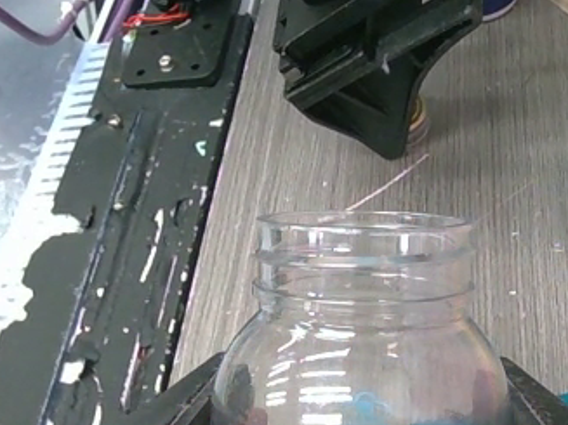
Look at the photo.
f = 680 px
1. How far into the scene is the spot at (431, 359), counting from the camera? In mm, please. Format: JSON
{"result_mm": 100}
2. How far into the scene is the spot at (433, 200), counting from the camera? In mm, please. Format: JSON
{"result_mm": 368}
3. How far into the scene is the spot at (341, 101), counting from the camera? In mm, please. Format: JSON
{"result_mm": 350}
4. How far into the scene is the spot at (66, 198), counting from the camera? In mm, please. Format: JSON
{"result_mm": 448}
